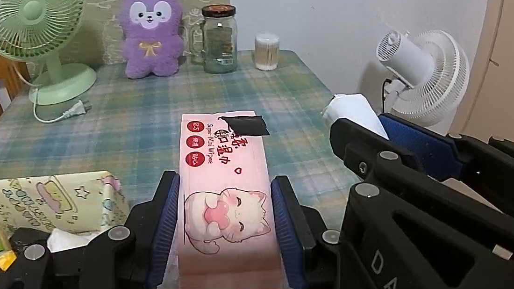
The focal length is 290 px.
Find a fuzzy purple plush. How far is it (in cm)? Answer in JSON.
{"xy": [153, 34], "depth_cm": 58.1}
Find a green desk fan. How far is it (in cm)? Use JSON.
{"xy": [33, 13], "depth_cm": 40.0}
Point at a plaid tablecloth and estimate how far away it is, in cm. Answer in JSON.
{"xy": [136, 106], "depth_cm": 52.2}
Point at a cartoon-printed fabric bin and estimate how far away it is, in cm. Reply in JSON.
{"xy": [33, 191], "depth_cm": 22.7}
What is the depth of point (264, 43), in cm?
61.6
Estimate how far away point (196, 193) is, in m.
0.116
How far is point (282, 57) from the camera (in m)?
0.707
